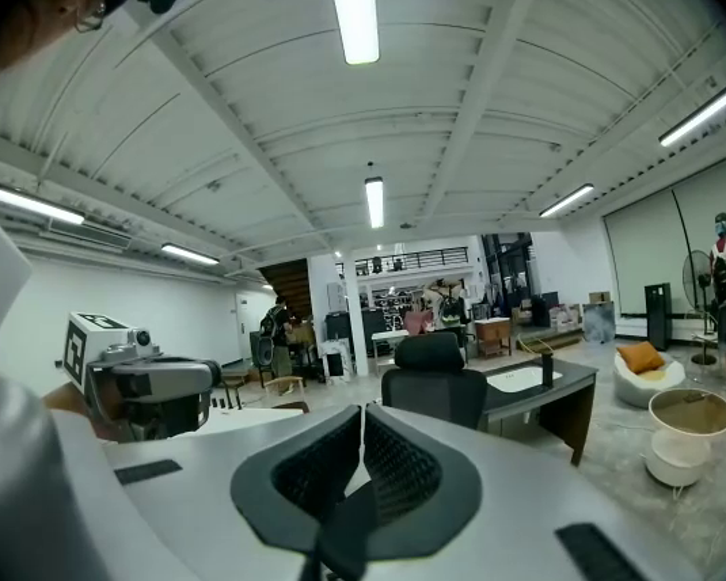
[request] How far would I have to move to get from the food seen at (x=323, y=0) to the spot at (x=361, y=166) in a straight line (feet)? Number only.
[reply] food not found
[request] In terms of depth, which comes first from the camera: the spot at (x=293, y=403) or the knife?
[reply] no knife in view
